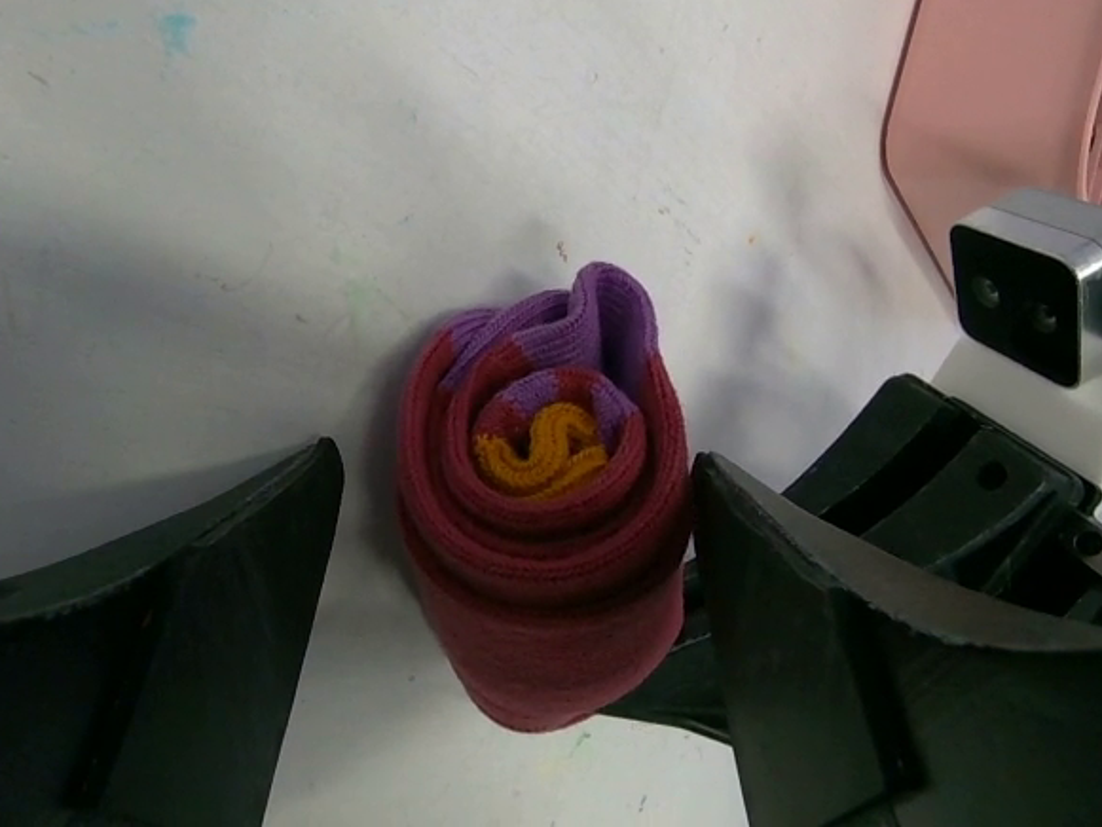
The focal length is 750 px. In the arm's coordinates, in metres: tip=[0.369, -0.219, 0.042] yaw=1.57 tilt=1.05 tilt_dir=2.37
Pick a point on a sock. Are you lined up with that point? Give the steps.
Sock: at (541, 543)
Where the gripper would land, going straight down: (512, 464)
Error right in the picture ≈ -0.007 m (measured in the arm's xy plane; from this camera angle, the point appears right of the landing spot)
Error up in the picture ≈ -0.010 m
Picture right, in the arm's axes = (cos(yaw), sin(yaw)) = (cos(1.57), sin(1.57)) = (0.001, 1.000)
Picture up, in the arm's axes = (-sin(yaw), cos(yaw)) = (-1.000, 0.001)
Move = error right × picture right + error up × picture up = -0.007 × (0.001, 1.000) + (-0.010) × (-1.000, 0.001) = (0.010, -0.007) m
Goal = tip + move = (0.369, -0.219) + (0.010, -0.007) = (0.379, -0.226) m
Length of the move = √(0.010² + (-0.007)²) = 0.012 m
Lined up (within 0.02 m)? 0.012 < 0.02, so yes
